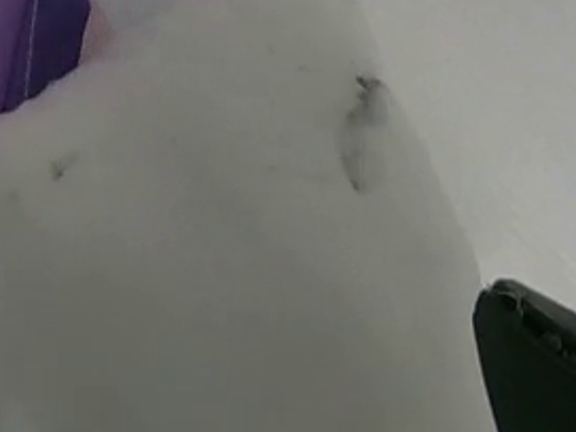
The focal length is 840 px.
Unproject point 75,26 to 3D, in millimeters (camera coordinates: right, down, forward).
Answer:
(-89, -78, 339)

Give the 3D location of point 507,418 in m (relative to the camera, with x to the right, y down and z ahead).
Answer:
(0.035, 0.033, 0.140)

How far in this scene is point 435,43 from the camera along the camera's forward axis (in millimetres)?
337

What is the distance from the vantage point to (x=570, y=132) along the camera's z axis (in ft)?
1.093

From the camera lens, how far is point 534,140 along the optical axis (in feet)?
1.095

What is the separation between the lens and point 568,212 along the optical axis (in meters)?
0.332

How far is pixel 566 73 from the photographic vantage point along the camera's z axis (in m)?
0.334

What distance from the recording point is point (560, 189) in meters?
0.333

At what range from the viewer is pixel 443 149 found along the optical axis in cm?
33.5

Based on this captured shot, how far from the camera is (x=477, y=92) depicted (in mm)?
336

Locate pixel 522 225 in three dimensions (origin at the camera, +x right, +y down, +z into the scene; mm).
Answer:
(90, 3, 333)

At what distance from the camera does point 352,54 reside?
322 mm
